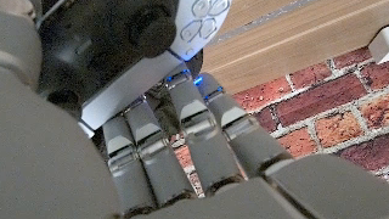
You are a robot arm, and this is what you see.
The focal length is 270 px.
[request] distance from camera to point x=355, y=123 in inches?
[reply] 26.6 inches
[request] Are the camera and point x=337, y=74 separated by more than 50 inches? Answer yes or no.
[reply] No
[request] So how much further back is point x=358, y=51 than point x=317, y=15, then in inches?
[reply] 8.1 inches
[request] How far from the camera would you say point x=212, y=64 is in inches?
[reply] 21.0 inches
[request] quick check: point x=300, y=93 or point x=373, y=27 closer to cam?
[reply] Point x=373, y=27
